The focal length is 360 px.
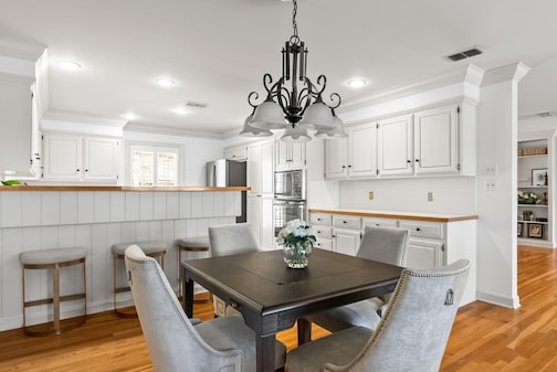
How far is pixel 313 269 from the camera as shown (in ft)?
6.50

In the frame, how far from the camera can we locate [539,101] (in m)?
4.68

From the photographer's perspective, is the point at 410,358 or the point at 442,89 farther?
the point at 442,89

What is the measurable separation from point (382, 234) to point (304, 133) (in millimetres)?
955

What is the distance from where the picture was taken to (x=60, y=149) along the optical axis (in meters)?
5.46

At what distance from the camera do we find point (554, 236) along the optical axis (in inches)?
244

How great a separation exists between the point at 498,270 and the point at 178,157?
215 inches

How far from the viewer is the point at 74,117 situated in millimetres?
5476

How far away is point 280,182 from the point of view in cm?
556

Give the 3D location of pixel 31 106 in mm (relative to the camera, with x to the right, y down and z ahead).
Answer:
(-2089, -671, 3134)

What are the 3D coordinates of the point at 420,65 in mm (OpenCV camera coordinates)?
(1317, -1112, 3290)

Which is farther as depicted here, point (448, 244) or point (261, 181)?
point (261, 181)

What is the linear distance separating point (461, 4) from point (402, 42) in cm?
59

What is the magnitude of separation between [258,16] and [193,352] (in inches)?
81.4

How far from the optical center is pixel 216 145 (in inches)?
283

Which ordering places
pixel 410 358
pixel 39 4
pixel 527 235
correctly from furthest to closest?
pixel 527 235 > pixel 39 4 > pixel 410 358

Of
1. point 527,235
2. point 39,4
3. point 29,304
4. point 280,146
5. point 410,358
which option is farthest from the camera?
point 527,235

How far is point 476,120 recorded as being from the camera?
141 inches

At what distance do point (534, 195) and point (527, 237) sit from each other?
807 mm

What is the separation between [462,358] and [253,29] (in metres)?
2.71

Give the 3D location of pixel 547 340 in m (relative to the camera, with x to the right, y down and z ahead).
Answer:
(2.01, 1.16, 2.57)

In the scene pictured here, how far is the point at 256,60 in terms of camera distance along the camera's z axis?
322 cm
